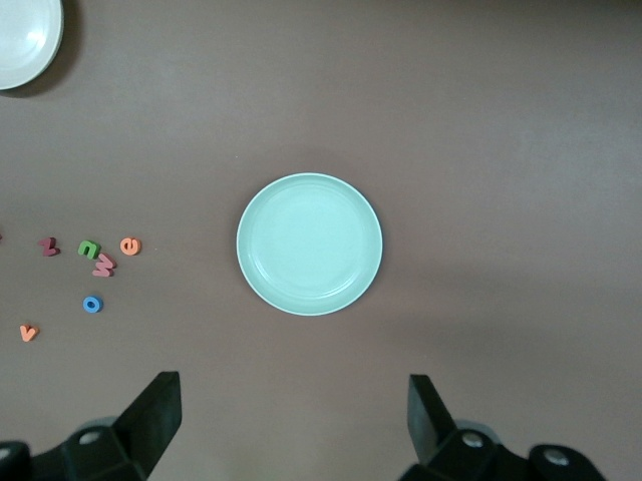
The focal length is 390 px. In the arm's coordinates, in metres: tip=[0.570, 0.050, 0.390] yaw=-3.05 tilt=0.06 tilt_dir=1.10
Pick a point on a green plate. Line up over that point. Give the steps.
Green plate: pixel (311, 244)
Spot straight below the gripper: (321, 239)
Gap right in the image ≈ -0.015 m
Gap up in the image ≈ -0.007 m
Image right, in the arm's axes = (cos(yaw), sin(yaw)) = (cos(-3.05), sin(-3.05)) = (-0.996, -0.091)
Image up, in the arm's axes = (-sin(yaw), cos(yaw)) = (0.091, -0.996)
Move = gap right × image right + gap up × image up = -0.015 × (-0.996, -0.091) + (-0.007) × (0.091, -0.996) = (0.014, 0.008) m
Target = tip + move = (0.570, 0.050) + (0.014, 0.008) = (0.584, 0.058) m
Length of the move = √(0.014² + 0.008²) = 0.016 m
Lined up already (within 0.02 m)? 0.016 < 0.02, so yes
